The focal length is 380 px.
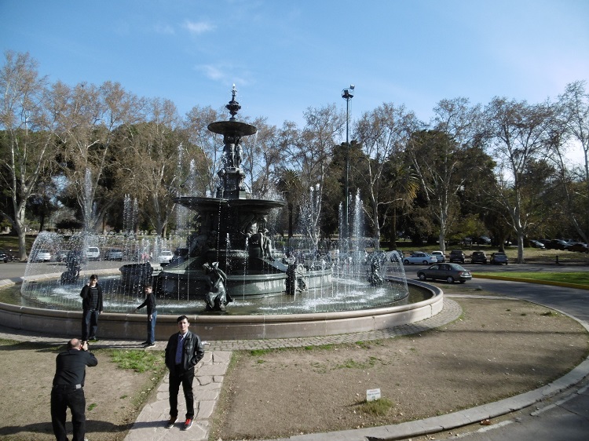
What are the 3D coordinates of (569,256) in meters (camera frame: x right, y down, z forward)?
(31.89, 4.23, 44.34)

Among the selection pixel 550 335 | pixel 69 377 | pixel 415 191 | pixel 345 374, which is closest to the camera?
pixel 69 377

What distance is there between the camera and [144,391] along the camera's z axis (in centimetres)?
592

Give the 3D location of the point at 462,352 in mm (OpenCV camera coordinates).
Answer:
(3560, 2809, 8125)

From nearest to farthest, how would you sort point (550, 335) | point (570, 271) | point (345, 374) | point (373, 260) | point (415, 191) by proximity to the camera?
point (345, 374)
point (550, 335)
point (373, 260)
point (570, 271)
point (415, 191)

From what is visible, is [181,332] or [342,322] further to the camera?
[342,322]

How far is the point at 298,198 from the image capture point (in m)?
43.6

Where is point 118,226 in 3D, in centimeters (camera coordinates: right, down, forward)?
(-2970, 100, 6475)

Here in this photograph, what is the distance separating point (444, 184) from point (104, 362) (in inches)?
1582

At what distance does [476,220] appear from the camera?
54.4 metres

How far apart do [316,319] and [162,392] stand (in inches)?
161

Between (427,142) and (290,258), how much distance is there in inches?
1111

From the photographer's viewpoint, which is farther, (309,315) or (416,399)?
(309,315)

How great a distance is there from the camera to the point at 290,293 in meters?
13.9

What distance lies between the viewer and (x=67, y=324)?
347 inches

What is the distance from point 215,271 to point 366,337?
4.33 meters

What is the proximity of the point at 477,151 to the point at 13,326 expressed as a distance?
38.7 metres

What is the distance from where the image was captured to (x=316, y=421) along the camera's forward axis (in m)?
5.04

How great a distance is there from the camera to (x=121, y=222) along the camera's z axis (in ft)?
202

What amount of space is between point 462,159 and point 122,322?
3767cm

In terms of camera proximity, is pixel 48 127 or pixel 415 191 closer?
pixel 48 127

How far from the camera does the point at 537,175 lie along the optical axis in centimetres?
3400

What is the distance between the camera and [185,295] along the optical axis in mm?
13102
